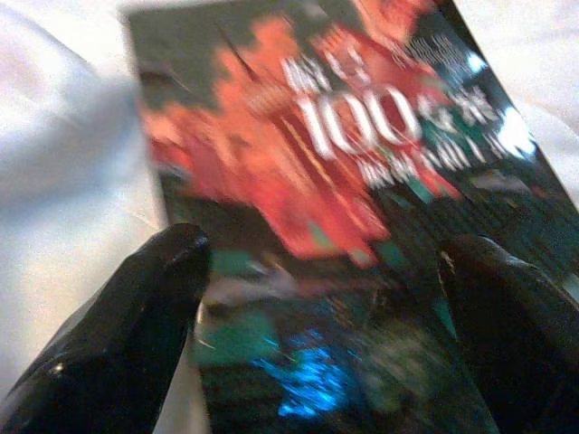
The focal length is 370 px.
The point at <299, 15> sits 15.3 cm from the camera.
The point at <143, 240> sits 10.4 cm from the camera.
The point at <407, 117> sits 13.7 cm from the camera.
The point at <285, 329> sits 10.2 cm from the camera.
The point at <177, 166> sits 11.7 cm from the camera.
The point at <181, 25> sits 14.5 cm from the camera.
